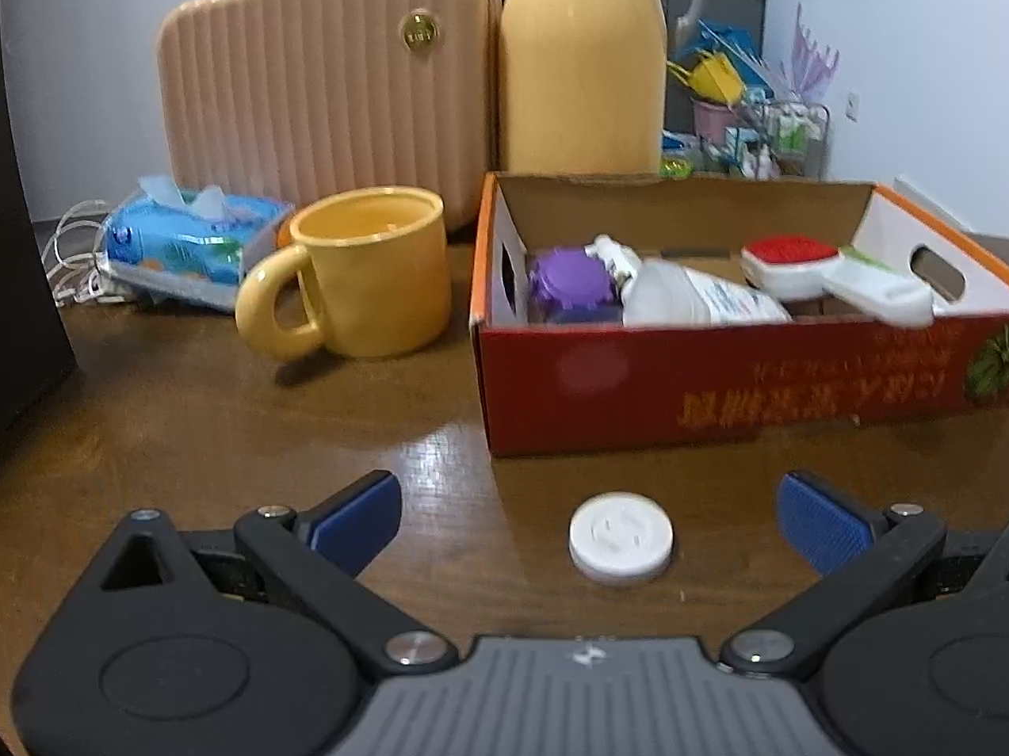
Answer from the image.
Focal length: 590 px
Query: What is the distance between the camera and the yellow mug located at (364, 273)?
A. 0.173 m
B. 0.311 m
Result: B.
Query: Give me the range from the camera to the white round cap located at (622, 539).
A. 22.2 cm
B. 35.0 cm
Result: A.
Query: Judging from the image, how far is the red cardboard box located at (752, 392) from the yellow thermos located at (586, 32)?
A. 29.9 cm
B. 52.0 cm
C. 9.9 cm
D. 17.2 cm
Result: A.
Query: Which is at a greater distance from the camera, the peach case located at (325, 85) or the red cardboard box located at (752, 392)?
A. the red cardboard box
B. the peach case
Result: B.
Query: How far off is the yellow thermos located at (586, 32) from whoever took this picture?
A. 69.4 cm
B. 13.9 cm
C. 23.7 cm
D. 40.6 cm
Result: D.
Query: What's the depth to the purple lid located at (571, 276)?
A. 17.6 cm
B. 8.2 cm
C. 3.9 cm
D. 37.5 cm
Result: D.
